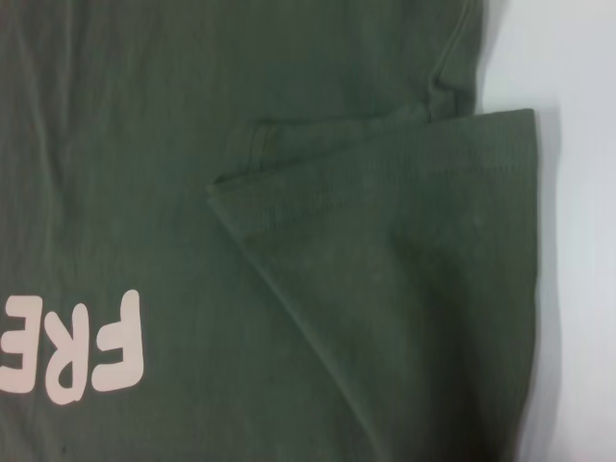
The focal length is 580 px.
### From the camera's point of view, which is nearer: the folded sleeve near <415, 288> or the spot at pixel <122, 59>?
folded sleeve near <415, 288>

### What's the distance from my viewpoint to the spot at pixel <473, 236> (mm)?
204

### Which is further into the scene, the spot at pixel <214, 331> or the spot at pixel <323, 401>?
spot at pixel <214, 331>

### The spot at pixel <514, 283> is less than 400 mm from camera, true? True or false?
True.

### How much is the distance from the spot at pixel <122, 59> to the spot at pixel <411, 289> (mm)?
217

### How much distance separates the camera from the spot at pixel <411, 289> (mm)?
207

